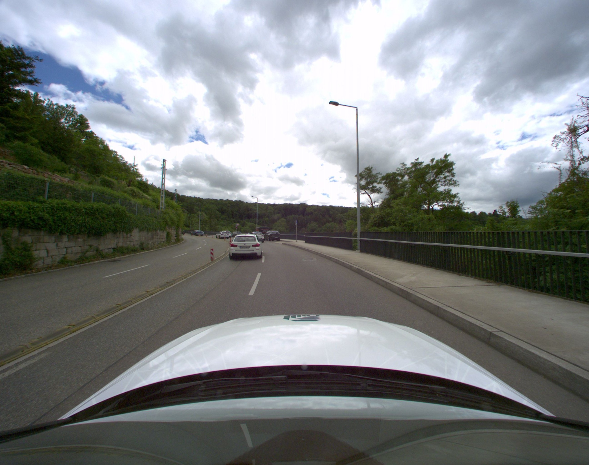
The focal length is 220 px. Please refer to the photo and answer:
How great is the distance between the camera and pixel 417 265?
8496mm

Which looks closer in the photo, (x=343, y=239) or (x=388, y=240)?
(x=388, y=240)

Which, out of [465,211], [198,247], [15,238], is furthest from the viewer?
[198,247]

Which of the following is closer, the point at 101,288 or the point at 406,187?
the point at 101,288

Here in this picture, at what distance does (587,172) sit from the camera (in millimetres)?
5640

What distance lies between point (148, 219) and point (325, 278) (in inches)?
699

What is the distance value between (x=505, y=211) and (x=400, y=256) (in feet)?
14.0

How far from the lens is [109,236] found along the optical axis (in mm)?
13486

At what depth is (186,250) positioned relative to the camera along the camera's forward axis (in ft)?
61.6

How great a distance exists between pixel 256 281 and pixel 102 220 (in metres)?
11.2

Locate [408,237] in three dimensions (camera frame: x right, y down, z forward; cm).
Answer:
(474, 26, 951)

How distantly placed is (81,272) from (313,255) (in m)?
11.3

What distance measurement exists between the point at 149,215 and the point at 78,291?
49.1 feet

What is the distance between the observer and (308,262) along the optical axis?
36.4ft

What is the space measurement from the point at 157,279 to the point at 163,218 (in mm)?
17678

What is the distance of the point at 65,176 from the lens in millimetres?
14565

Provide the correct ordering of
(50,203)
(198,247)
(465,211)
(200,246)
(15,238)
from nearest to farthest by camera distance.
(15,238)
(50,203)
(465,211)
(198,247)
(200,246)

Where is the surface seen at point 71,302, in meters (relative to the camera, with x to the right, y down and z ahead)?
(-5.43, 1.67, 5.26)

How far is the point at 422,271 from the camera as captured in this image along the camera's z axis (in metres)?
7.18

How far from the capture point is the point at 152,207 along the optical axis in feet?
67.8

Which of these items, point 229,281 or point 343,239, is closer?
point 229,281

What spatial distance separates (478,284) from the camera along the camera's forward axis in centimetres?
544

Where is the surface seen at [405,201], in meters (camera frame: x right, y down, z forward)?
(8.28, -2.25, 17.17)
